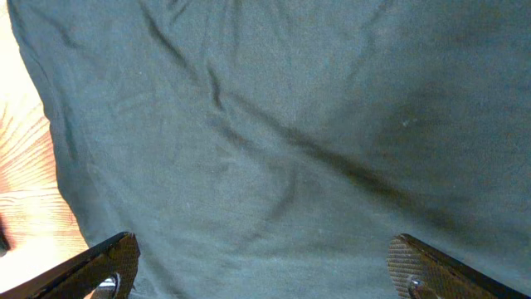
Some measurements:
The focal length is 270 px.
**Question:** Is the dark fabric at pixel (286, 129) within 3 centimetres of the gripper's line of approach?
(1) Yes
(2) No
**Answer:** (1)

